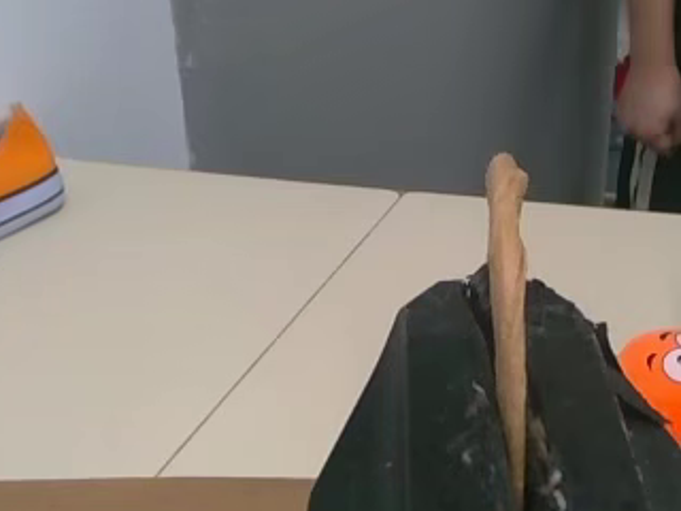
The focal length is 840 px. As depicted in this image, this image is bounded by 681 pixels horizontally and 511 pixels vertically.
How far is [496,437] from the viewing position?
6.4 cm

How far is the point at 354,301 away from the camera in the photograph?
49.3 cm

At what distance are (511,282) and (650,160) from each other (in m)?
0.895

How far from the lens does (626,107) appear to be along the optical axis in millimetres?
853

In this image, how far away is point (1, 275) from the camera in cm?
55.0

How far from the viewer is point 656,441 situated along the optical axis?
0.218 feet

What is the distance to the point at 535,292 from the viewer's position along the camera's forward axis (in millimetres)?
79

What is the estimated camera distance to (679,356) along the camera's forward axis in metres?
0.348

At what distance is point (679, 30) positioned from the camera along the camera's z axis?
0.840m

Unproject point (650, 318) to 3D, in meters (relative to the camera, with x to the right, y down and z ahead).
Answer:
(0.161, 0.033, 0.424)

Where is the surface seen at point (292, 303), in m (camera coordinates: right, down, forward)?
(-0.027, 0.028, 0.497)

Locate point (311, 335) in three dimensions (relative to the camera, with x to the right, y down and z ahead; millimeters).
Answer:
(-15, 44, 463)

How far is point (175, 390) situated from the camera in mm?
422
